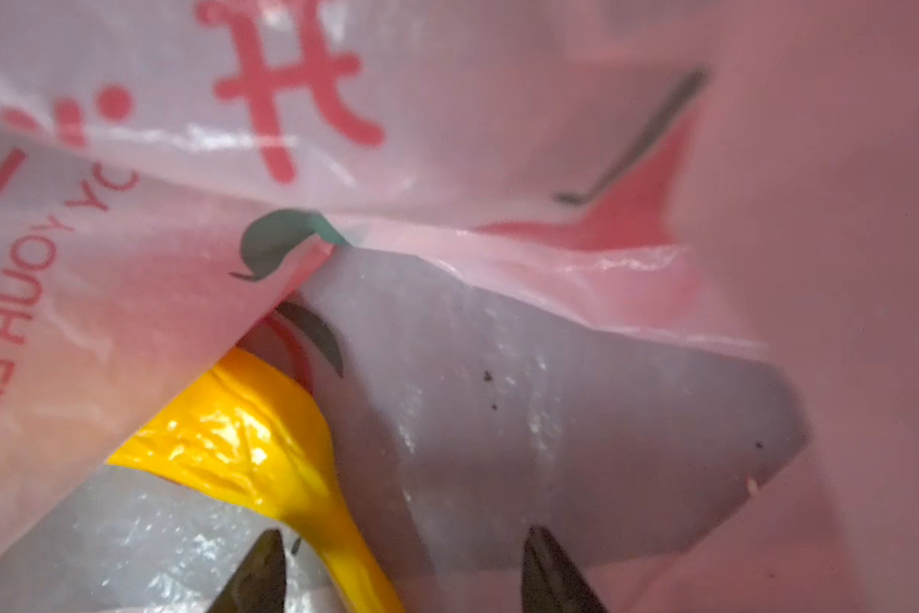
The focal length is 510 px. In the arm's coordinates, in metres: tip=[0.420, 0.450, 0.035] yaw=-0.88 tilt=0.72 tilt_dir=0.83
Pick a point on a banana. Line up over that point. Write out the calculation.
Banana: at (258, 438)
Where the gripper would land: (399, 543)
Gap right in the image: about -0.028 m
Gap up in the image: about 0.021 m
Image right, in the arm's axes = (cos(yaw), sin(yaw)) = (cos(-0.88), sin(-0.88)) = (0.637, -0.771)
Image up, in the arm's axes = (-sin(yaw), cos(yaw)) = (0.771, 0.637)
Move = gap right * image right + gap up * image up = -0.028 * (0.637, -0.771) + 0.021 * (0.771, 0.637) = (-0.002, 0.035) m
New position = tip + move = (0.420, 0.450) + (-0.002, 0.035) = (0.418, 0.485) m
Distance to move = sqrt((-0.002)^2 + 0.035^2) = 0.035 m
Lined up before moving (within 0.02 m)? 0.035 >= 0.02, so no
